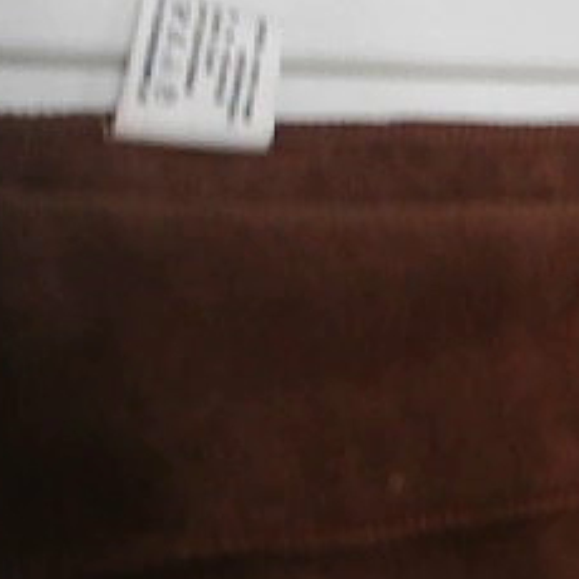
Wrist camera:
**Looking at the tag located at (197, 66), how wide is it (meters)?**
About 0.026 m.

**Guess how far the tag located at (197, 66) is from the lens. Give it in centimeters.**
21.9 cm.

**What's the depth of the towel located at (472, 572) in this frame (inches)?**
It's 8.6 in away.

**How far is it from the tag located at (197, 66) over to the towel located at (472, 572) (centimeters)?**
Best guess: 10.1 cm.

